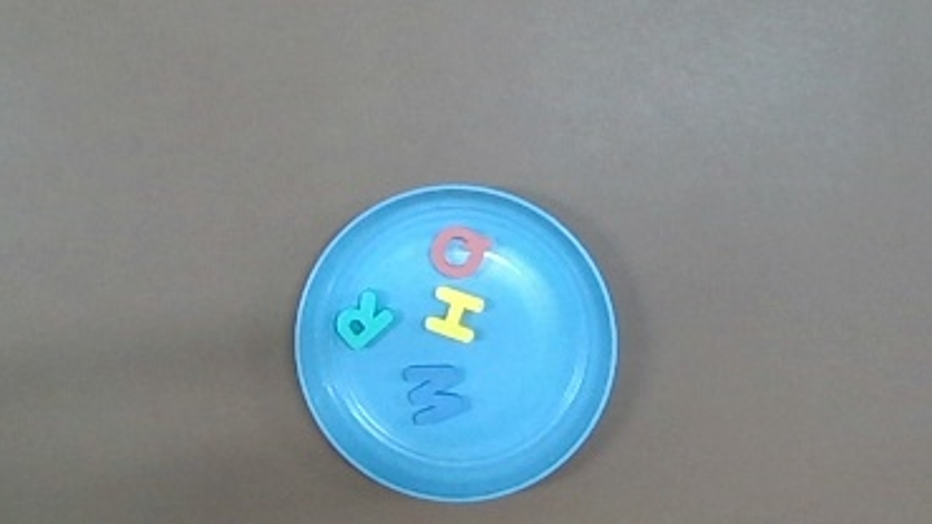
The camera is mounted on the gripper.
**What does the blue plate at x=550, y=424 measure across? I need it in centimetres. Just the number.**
19.9

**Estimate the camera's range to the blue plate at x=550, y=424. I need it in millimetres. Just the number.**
616

